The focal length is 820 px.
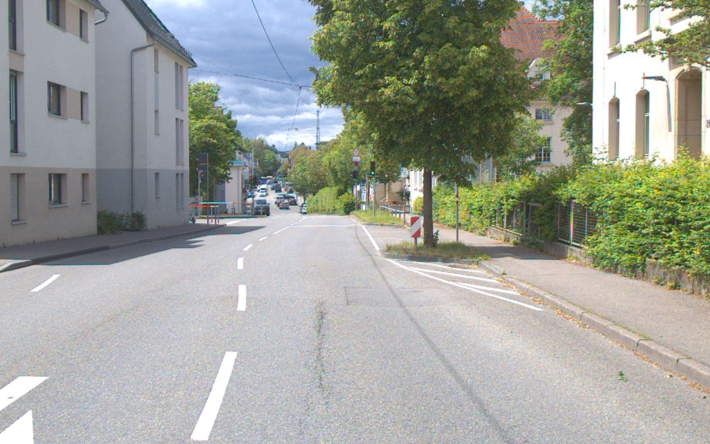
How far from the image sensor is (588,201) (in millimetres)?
17139

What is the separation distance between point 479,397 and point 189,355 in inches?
116

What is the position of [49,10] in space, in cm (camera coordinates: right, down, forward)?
(-1003, -662, 2641)

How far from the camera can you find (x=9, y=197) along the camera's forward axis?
22.9m

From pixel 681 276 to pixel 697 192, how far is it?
1299 millimetres

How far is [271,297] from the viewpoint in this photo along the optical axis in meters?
12.5

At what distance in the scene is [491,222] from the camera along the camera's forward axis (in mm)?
28623

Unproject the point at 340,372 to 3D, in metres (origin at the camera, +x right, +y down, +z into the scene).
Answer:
(-0.13, 1.27, 7.32)

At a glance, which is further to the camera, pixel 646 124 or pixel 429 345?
pixel 646 124

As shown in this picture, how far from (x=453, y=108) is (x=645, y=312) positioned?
11.5 m

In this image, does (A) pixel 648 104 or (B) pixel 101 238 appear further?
(B) pixel 101 238

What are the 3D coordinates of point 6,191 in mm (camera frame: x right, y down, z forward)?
(-9777, -822, 22643)

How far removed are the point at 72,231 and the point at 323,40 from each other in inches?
506

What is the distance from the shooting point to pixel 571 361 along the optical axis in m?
8.02

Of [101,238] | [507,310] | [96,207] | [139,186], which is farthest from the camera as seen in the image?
[139,186]

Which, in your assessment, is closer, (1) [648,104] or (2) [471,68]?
(2) [471,68]

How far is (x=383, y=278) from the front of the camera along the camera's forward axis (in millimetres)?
15822

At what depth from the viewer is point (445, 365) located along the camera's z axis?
785 centimetres

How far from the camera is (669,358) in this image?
25.5ft

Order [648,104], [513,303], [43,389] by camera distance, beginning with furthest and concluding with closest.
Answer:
[648,104] > [513,303] > [43,389]

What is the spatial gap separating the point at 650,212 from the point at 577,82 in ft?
115

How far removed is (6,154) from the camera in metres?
22.6

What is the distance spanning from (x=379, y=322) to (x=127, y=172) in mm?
29141
